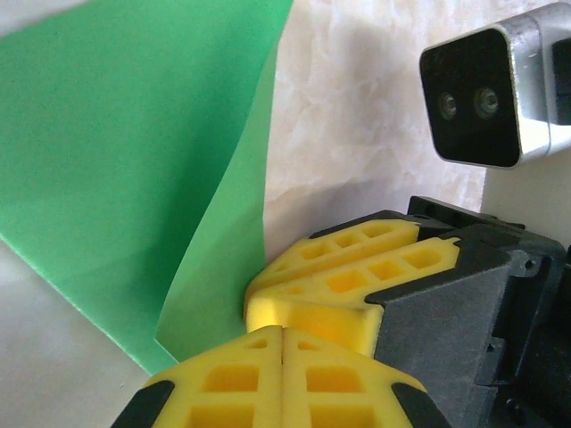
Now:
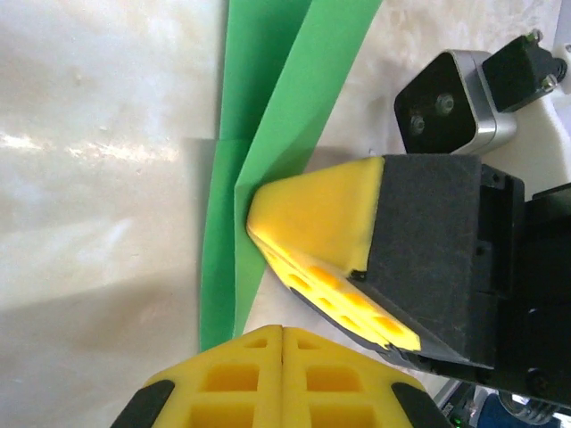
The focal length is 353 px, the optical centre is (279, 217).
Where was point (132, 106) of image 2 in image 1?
[24, 334]
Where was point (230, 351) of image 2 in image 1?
on the gripper
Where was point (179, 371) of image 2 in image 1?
on the gripper
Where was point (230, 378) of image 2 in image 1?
on the gripper
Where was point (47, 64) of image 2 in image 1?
out of view
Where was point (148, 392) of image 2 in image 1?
on the gripper
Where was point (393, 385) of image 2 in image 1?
on the gripper
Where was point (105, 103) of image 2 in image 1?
out of view
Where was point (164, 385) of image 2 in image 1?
on the gripper
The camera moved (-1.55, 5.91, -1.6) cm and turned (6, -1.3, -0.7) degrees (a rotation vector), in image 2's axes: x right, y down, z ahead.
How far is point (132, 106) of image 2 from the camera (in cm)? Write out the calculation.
In image 1: (24, 334)
Lens distortion: small
Without the rotation = (24, 334) rotated by (-6, 1.3, 0.7) degrees = (24, 371)
Disparity in y = 371 - 106 = 265 px
Pixels from centre = 371 - 217 = 154 px
Depth = (focal length × move down - pixels from centre × move ahead) / disparity = (353 × 5.91 - 154 × (-1.6)) / 265 = (2086.23 - (-246.4)) / 265 = 2332.63 / 265 = 8.8 cm
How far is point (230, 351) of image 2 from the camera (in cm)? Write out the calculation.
In image 1: it moves with the camera, so can't triangulate
Depth ≈ 7.6 cm
